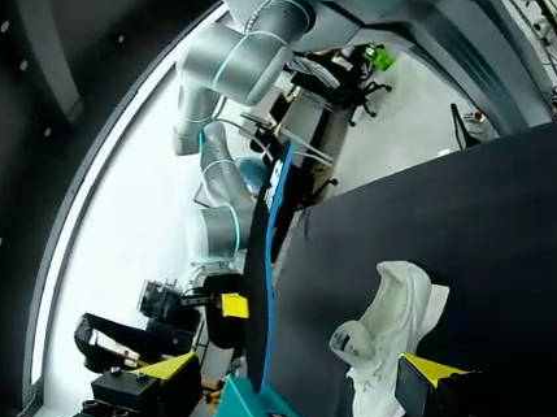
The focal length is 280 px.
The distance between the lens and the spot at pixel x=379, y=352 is 1.1 feet.
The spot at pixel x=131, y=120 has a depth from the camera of 10.2 feet.
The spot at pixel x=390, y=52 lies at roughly 10.4 feet from the camera.
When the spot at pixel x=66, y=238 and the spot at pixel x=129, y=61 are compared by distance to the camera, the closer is the spot at pixel x=66, y=238.
